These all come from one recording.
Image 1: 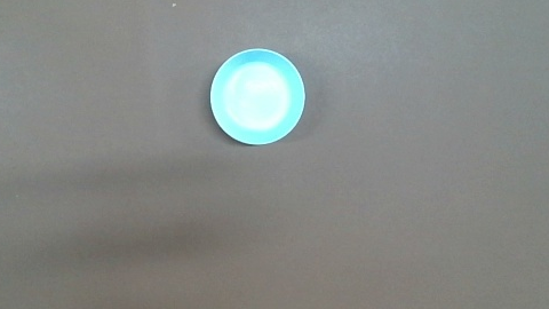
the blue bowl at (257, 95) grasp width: 12 cm
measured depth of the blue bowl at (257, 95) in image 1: 59 cm
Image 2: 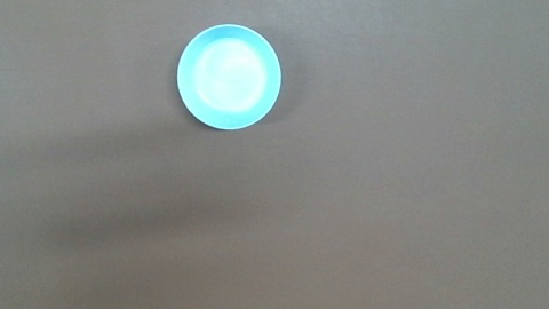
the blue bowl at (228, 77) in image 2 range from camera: 54 cm
